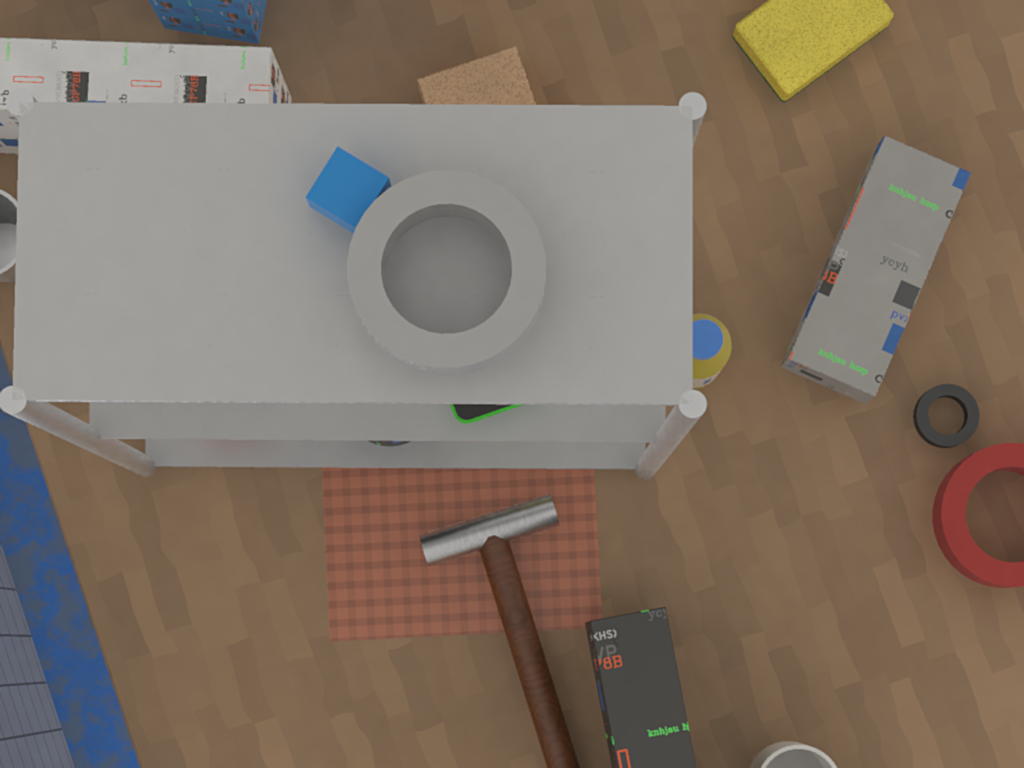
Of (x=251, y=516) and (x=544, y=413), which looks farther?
(x=251, y=516)

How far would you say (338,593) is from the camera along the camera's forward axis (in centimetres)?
221.1

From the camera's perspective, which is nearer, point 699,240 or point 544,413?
point 544,413

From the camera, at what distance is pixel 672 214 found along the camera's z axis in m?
1.64

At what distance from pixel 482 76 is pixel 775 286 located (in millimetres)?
293

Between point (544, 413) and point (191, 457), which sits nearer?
point (544, 413)

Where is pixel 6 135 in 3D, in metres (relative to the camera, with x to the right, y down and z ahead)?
(-0.398, -0.196, 2.162)

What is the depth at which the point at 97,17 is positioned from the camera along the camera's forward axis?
2.26 metres

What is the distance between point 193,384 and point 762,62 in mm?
751

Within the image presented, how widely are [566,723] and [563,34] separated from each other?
56.2 cm

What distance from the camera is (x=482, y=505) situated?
2.22m

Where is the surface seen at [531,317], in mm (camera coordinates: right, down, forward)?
(11, -38, 1584)

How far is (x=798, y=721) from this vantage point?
2201 millimetres

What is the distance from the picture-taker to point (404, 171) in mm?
1641

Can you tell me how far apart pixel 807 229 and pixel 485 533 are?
14.27 inches

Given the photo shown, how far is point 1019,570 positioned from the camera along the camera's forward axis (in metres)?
2.17

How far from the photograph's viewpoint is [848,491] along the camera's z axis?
2219mm
